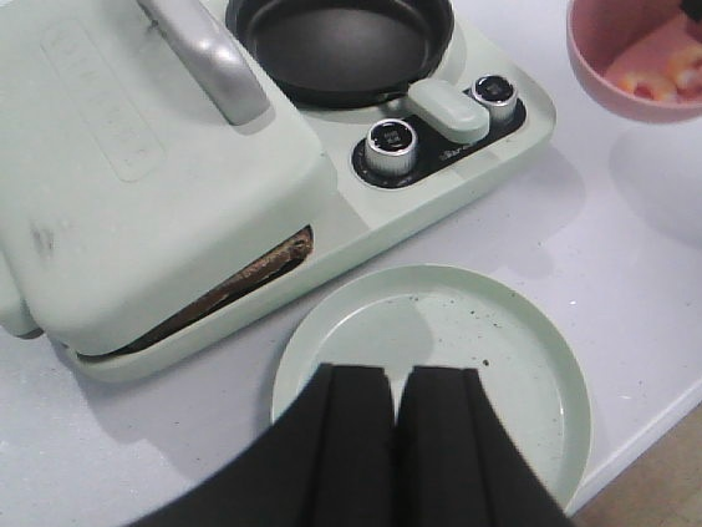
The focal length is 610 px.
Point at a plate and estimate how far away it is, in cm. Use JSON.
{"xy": [396, 318], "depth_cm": 40.2}
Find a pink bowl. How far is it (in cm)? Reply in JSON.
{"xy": [617, 37], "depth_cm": 42.7}
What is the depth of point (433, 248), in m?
0.438
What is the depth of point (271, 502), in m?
0.073
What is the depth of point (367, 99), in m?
0.418
